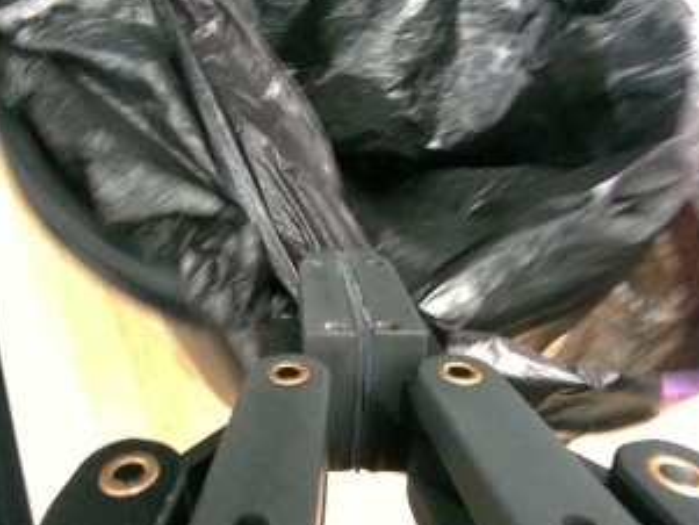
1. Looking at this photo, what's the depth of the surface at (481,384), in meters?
Approximately 0.073 meters.
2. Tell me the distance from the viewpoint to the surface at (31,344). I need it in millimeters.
Its depth is about 370 millimeters.
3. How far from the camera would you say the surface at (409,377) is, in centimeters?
Approximately 8.5 centimeters.
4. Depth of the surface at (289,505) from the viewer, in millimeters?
50 millimeters or so.
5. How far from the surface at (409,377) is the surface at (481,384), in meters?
I'd say 0.015 meters.
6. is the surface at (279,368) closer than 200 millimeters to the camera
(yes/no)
yes
